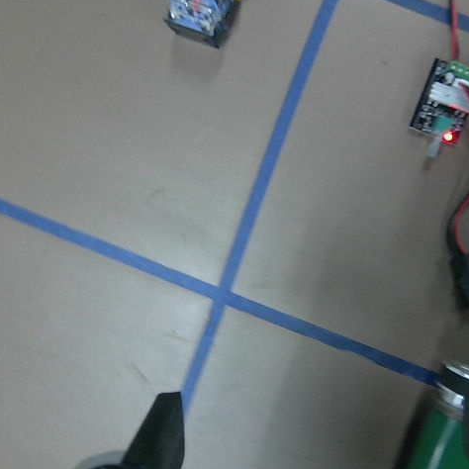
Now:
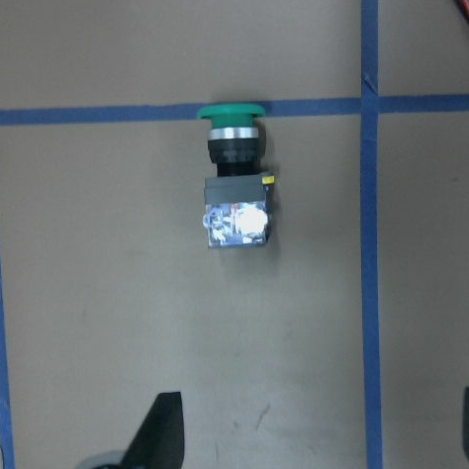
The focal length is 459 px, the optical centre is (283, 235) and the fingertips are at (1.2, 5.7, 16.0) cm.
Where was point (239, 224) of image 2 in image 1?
[197, 11]
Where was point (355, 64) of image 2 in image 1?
out of view
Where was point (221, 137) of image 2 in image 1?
out of view
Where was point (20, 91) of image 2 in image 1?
out of view
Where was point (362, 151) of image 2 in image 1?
[320, 10]
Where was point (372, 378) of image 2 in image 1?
[256, 198]
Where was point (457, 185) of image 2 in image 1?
[385, 68]
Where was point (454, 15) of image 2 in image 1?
out of view
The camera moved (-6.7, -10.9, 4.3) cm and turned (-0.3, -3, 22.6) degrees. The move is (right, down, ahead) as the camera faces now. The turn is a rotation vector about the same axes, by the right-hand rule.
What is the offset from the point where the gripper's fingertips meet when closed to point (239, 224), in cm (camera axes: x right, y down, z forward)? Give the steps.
In image 1: (197, 11)
Lens distortion: small
Without the rotation = (197, 11) rotated by (0.3, 3, -22.6) degrees = (142, 56)
Disparity in y = 56 − 224 = -168 px
Pixels from centre = 56 − 235 = -179 px
Depth = (focal length × move down − pixels from centre × move ahead) / disparity = (459 × (-10.9) − (-179) × 4.3) / (-168) = (-5003.1 − (-769.7)) / (-168) = -4233.4 / (-168) = 25.2 cm
Right of the camera = (x − centre x) × depth / focal length = (239 − 283) × 25.2 / 459 = -2.4 cm
Down from the camera = (y − centre y) × depth / focal length = (224 − 235) × 25.2 / 459 = -0.6 cm
From the fingertips = (right, down, depth) − fingertips = (-2.4, -0.6, 25.2) − (1.2, 5.7, 16.0) = (-3.6, -6.3, 9.2) cm
Is that point where the fingertips would close? no
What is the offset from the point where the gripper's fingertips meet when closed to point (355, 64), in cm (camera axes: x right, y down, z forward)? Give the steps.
In image 1: out of view, so can't triangulate
Estimated depth ≈ 27.1 cm
Right of the camera = (x − centre x) × depth / focal length = (355 − 283) × 27.1 / 459 = 4.3 cm
Down from the camera = (y − centre y) × depth / focal length = (64 − 235) × 27.1 / 459 = -10.1 cm
From the fingertips = (right, down, depth) − fingertips = (4.3, -10.1, 27.1) − (1.2, 5.7, 16.0) = (3.1, -15.8, 11.1) cm
Is that point where the fingertips would close? no
